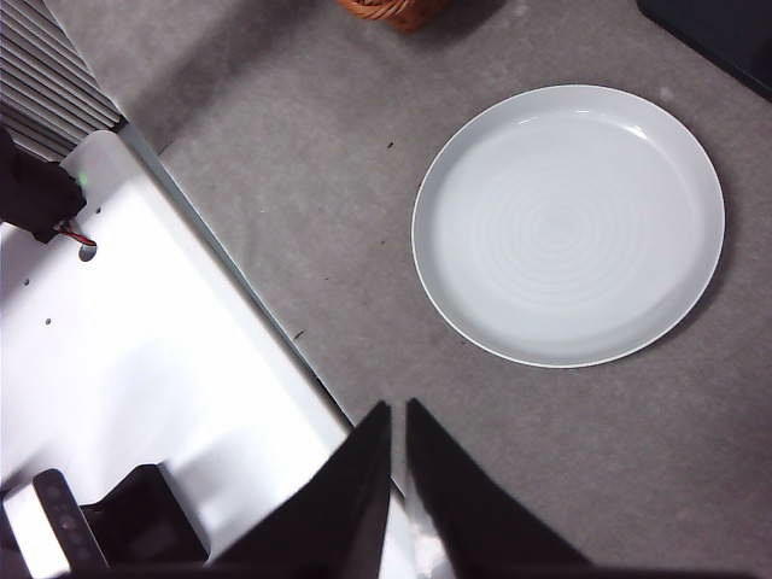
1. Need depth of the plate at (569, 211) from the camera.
Depth: 13.9 inches.
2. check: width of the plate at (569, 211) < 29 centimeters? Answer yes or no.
Yes
